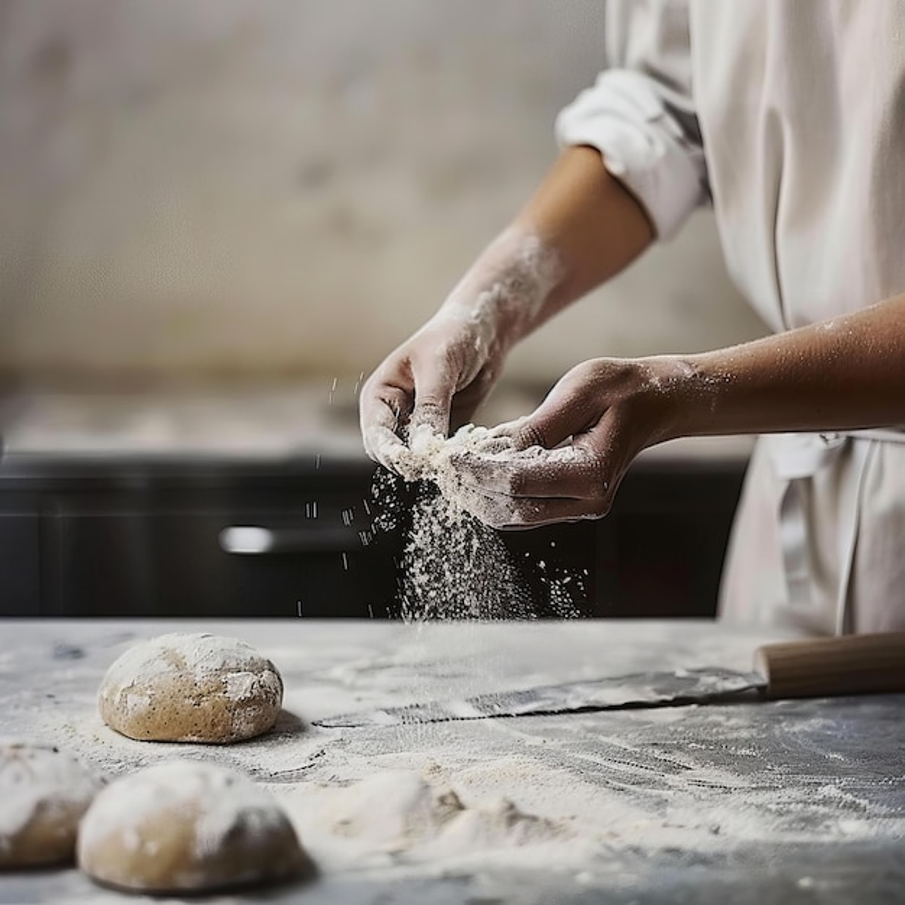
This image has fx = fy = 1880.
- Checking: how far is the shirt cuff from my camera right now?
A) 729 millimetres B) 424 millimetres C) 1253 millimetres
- C
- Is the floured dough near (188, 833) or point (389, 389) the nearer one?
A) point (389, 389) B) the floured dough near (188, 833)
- B
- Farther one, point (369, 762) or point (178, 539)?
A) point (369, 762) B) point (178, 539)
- B
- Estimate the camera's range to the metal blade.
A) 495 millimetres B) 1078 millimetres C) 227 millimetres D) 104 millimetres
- B
